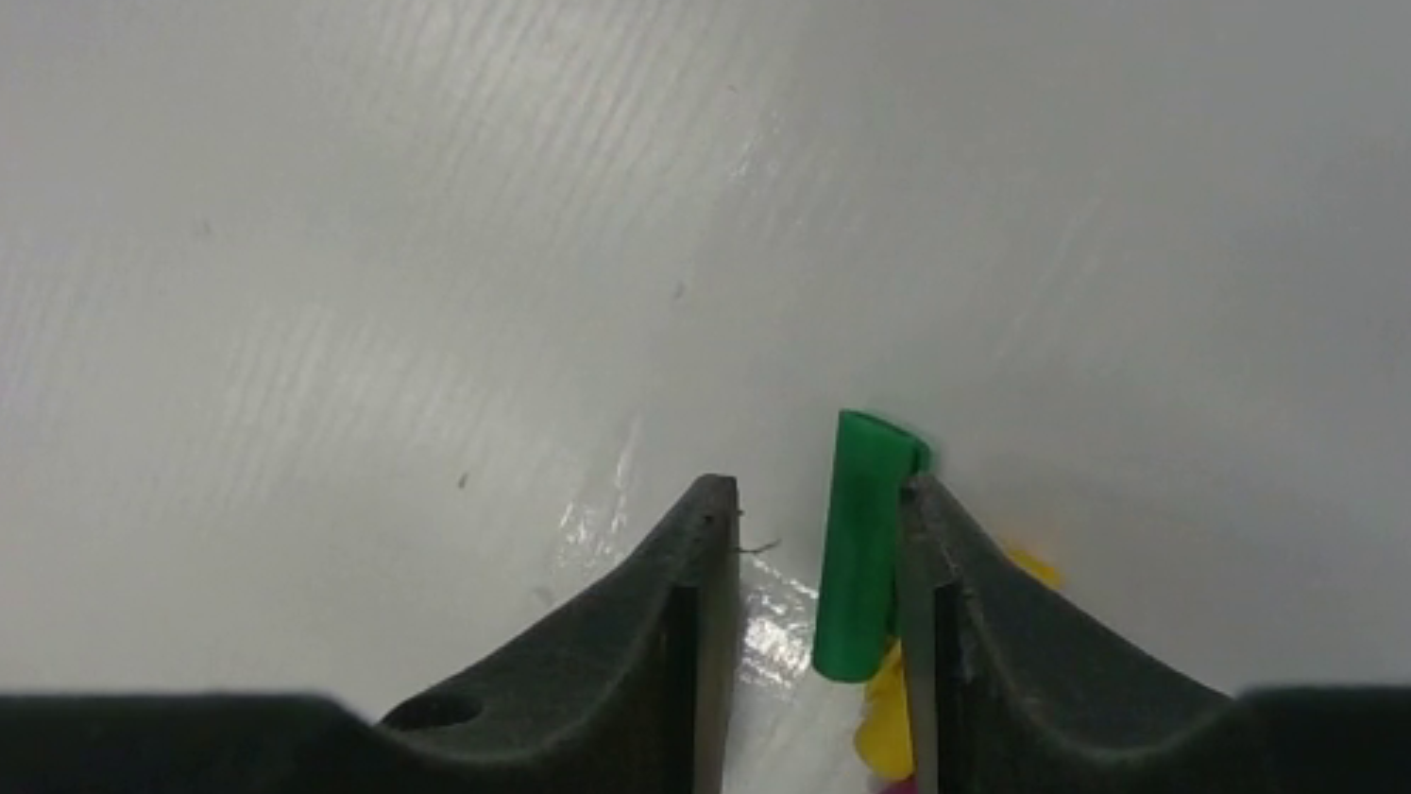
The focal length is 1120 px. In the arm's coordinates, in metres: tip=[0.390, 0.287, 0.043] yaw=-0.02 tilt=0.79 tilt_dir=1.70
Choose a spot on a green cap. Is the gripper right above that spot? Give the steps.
Green cap: pixel (865, 545)
Going straight down, the gripper lands at: (835, 467)
Gap right in the image ~ 0.004 m
Gap up in the image ~ -0.012 m
Image right, in the arm's axes = (cos(yaw), sin(yaw)) = (cos(-0.02), sin(-0.02)) = (1.000, -0.020)
Image up, in the arm's axes = (-sin(yaw), cos(yaw)) = (0.020, 1.000)
Move = gap right * image right + gap up * image up = 0.004 * (1.000, -0.020) + (-0.012) * (0.020, 1.000) = (0.004, -0.012) m
Target = tip + move = (0.390, 0.287) + (0.004, -0.012) = (0.394, 0.275) m
Distance to move = sqrt(0.004**2 + (-0.012)**2) = 0.013 m
Lined up (within 0.02 m)? 0.013 < 0.02, so yes
